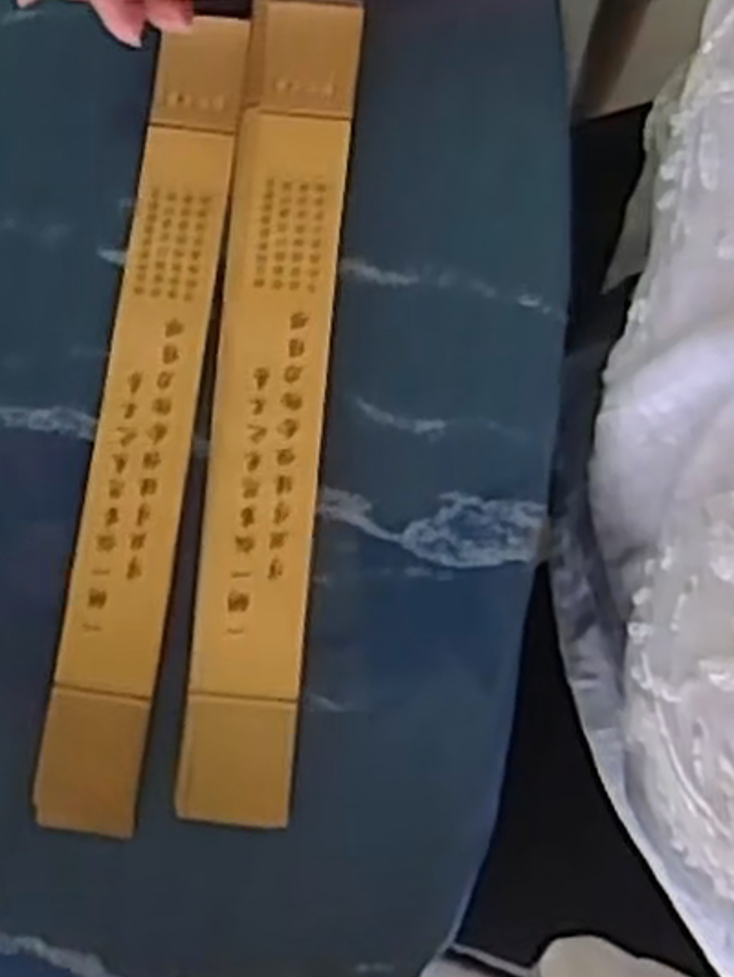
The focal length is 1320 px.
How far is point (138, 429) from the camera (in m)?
0.430
